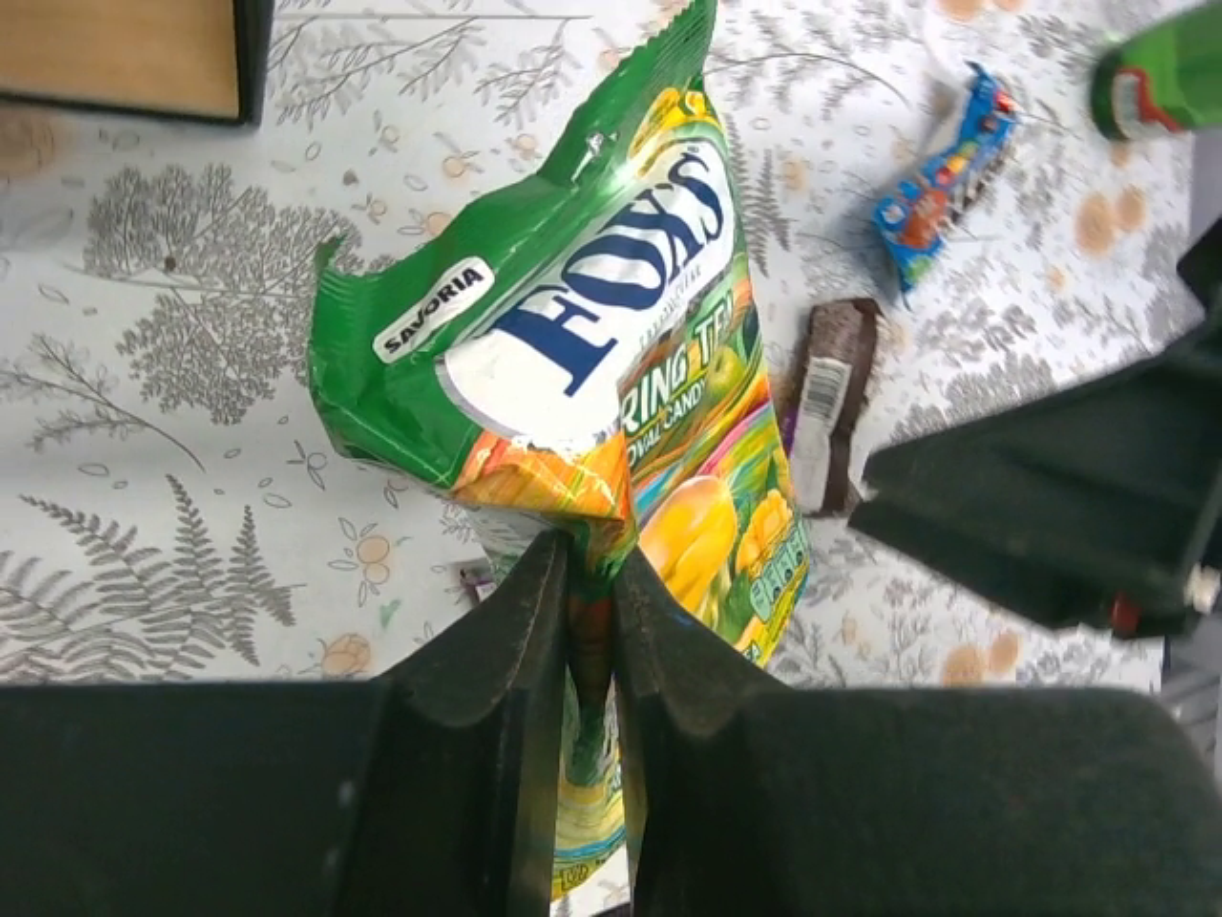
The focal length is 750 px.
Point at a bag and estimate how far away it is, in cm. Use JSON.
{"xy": [558, 363], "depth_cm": 11.3}
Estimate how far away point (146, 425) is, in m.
0.260
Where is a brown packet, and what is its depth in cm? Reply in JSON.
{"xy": [825, 400], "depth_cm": 36.7}
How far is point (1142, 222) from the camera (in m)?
0.505
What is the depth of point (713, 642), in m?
0.092
